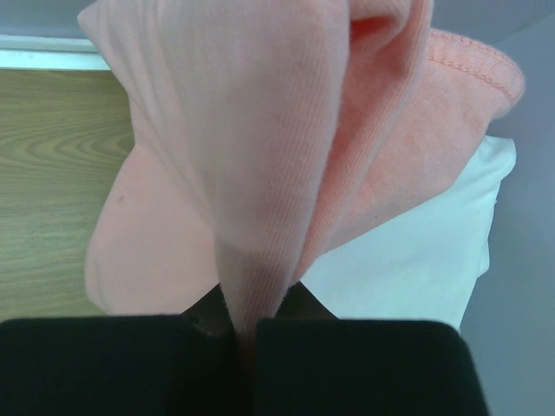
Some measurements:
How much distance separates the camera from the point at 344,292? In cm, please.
approx. 27.6cm
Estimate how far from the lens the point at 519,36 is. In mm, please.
approx. 314mm
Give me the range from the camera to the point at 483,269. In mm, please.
approx. 317mm
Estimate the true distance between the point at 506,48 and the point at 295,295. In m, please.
approx. 0.368m
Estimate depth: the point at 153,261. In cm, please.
approx. 20.9cm
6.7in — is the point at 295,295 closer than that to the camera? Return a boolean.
true
